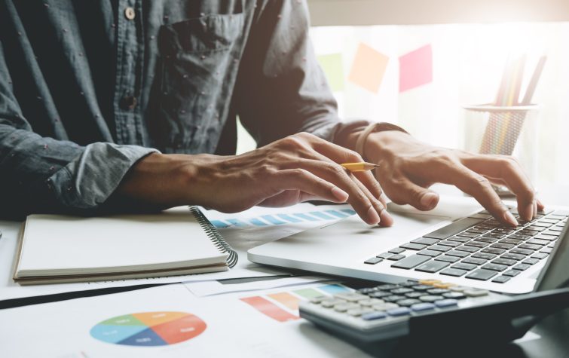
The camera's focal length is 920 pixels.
I want to know how far the laptop key at 454,228 is from the camera. Use centimetres. Roughly is fine.
Somewhere near 81 centimetres.
what is distance of pixel 206,163 to the camera
Use centimetres. Roughly is fine.
I'd estimate 90 centimetres.
How far do you reckon the laptop key at 454,228 is from pixel 252,115 in centimetres? Roughly is fine.
Roughly 54 centimetres.
Tell which is farther away: pixel 343,174 or the pen holder at 504,134.
I'd go with the pen holder at 504,134.
Check: the spiral notebook at 119,247 nearer than 60 centimetres to camera? Return a boolean.
false
Estimate, in the real 3D scene, the distance from the pen holder at 504,134 to pixel 86,156. Use centimetres. Roughly is fine.
Close to 52 centimetres.
How far is pixel 252,115 from me, looking through this camera in centimetres? Roughly is fine.
It's 130 centimetres away.
